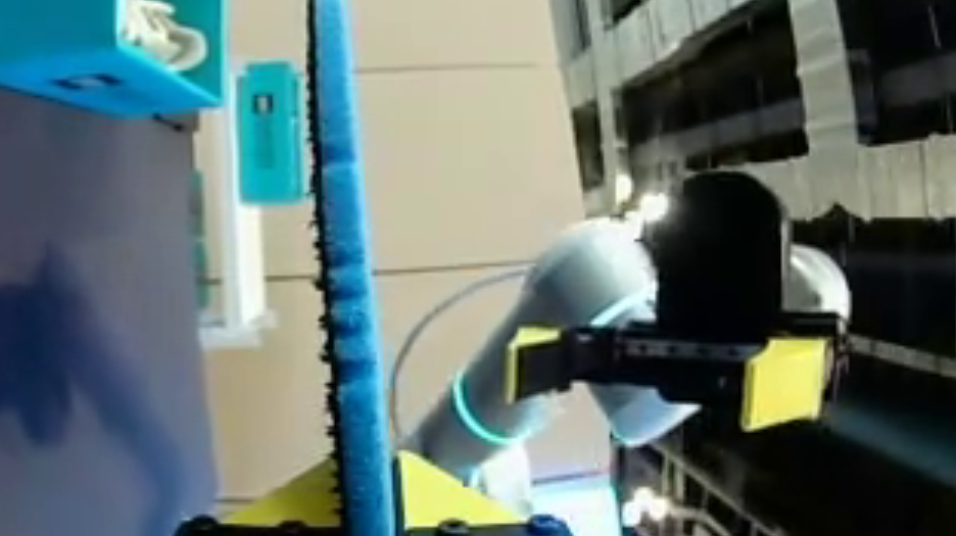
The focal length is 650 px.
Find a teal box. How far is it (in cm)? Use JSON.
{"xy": [271, 84], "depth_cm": 180.3}
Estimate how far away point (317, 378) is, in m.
2.229
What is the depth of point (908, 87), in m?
3.551
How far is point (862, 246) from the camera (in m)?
4.051
